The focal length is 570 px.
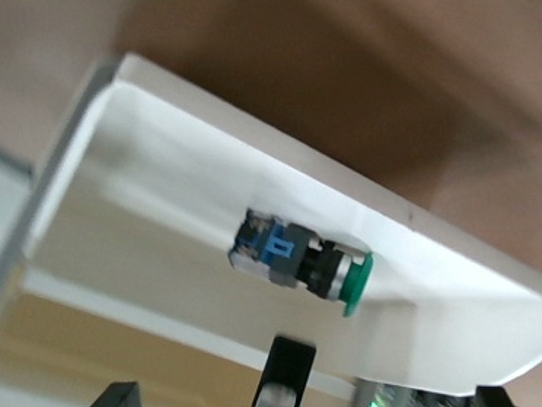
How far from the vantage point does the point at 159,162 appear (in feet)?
1.192

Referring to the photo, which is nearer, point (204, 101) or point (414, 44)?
point (204, 101)

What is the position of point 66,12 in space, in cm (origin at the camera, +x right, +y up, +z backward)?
(-13.1, 12.3, -38.1)

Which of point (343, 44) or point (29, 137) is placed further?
point (29, 137)

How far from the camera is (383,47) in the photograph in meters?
0.283

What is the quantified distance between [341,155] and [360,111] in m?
0.070

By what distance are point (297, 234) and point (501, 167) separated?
0.135 metres

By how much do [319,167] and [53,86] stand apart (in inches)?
13.34

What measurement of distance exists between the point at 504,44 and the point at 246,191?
17.0 cm

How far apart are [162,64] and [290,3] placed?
5.61 inches

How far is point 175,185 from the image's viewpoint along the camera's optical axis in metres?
0.391

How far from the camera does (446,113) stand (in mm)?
312

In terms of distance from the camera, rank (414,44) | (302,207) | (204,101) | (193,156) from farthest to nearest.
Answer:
(193,156) > (302,207) > (414,44) > (204,101)

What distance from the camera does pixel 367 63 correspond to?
300 millimetres

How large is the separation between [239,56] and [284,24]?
5.4 centimetres

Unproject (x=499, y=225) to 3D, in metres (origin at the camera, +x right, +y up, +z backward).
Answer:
(0.175, -0.017, -0.417)

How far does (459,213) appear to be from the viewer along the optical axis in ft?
1.403

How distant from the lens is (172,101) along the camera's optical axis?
0.238 m

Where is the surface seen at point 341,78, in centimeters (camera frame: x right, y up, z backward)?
(4.1, 7.2, -32.4)

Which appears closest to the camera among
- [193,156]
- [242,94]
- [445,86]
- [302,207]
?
[445,86]

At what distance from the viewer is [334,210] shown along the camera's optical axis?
0.294m

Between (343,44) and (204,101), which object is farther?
(343,44)

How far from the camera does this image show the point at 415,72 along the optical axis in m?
0.290
